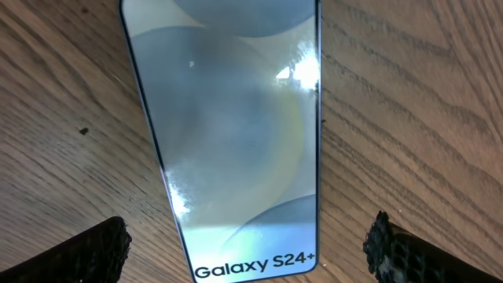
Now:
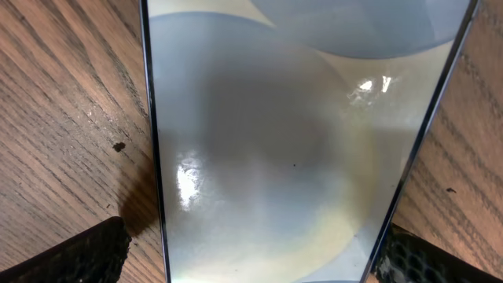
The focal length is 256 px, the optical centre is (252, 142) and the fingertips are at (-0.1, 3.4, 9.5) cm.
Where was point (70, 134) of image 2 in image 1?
[46, 128]
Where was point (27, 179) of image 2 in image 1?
[17, 171]
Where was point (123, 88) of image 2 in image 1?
[79, 87]
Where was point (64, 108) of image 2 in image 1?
[37, 109]
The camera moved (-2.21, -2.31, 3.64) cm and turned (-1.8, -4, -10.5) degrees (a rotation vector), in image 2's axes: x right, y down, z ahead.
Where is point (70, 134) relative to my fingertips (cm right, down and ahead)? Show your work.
In image 1: (46, 128)
Lens distortion: small
Corrected for the turn = (46, 128) rotated by (1.8, 4, 10.5) degrees = (79, 87)
Parallax in y = 87 - 134 = -47 px
Pixels from centre = 87 - 142 = -55 px
Depth = (focal length × move down - pixels from centre × move ahead) / parallax = (256 × (-2.31) - (-55) × 3.64) / (-47) = (-591.36 - (-200.2)) / (-47) = -391.16 / (-47) = 8.3 cm
Right of the camera = (x - centre x) × depth / focal length = (70 - 252) × 8.3 / 256 = -5.9 cm
Down from the camera = (y - centre y) × depth / focal length = (134 - 142) × 8.3 / 256 = -0.3 cm
Offset = (right, down, depth) - fingertips = (-5.9, -0.3, 8.3) - (-0.1, 3.4, 9.5) = (-5.8, -3.7, -1.2) cm
Between the fingers? no
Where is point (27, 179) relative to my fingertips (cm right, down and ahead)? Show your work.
In image 1: (17, 171)
Lens distortion: small
Corrected for the turn = (17, 171) rotated by (1.8, 4, 10.5) degrees = (47, 122)
Parallax in y = 122 - 179 = -57 px
Pixels from centre = 122 - 142 = -20 px
Depth = (focal length × move down - pixels from centre × move ahead) / parallax = (256 × (-2.31) - (-20) × 3.64) / (-57) = (-591.36 - (-72.8)) / (-57) = -518.56 / (-57) = 9.1 cm
Right of the camera = (x - centre x) × depth / focal length = (27 - 252) × 9.1 / 256 = -8.0 cm
Down from the camera = (y - centre y) × depth / focal length = (179 - 142) × 9.1 / 256 = 1.3 cm
Offset = (right, down, depth) - fingertips = (-8.0, 1.3, 9.1) - (-0.1, 3.4, 9.5) = (-7.9, -2.1, -0.4) cm
Between the fingers? no
